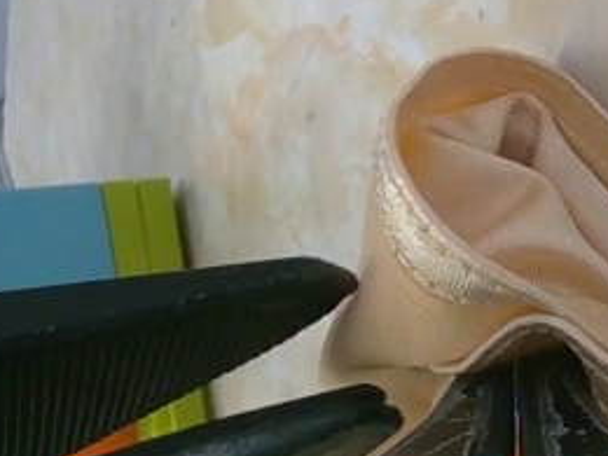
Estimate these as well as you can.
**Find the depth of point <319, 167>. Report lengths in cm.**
23.4 cm

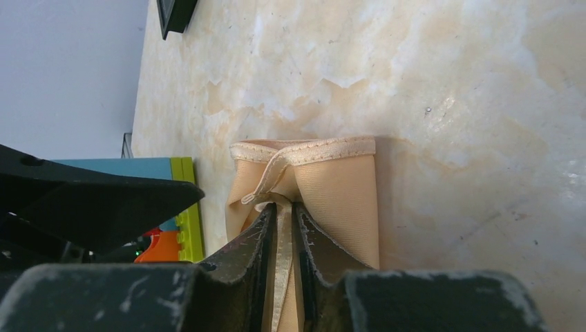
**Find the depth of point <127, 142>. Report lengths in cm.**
60.5 cm

